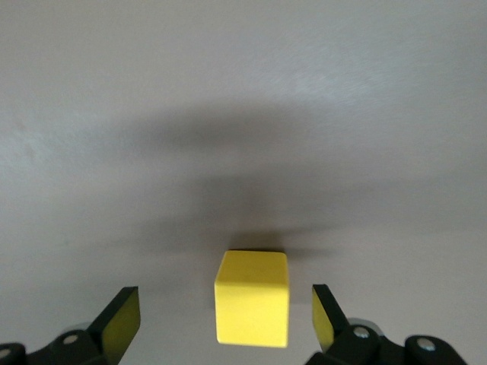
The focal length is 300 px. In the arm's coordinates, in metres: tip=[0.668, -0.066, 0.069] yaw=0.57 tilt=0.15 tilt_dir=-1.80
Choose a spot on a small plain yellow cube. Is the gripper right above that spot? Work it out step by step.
Small plain yellow cube: pixel (252, 298)
Going straight down, the gripper lands at: (241, 238)
Offset right in the picture ≈ 0.012 m
Offset up in the picture ≈ -0.027 m
Picture right, in the arm's axes = (cos(yaw), sin(yaw)) = (cos(0.57), sin(0.57)) = (0.842, 0.540)
Picture up, in the arm's axes = (-sin(yaw), cos(yaw)) = (-0.540, 0.842)
Move = offset right * picture right + offset up * picture up = 0.012 * (0.842, 0.540) + (-0.027) * (-0.540, 0.842) = (0.025, -0.016) m
Goal = tip + move = (0.668, -0.066) + (0.025, -0.016) = (0.693, -0.082) m
Length of the move = sqrt(0.025^2 + (-0.016)^2) = 0.030 m
Lined up (within 0.02 m)? 0.030 >= 0.02, so no
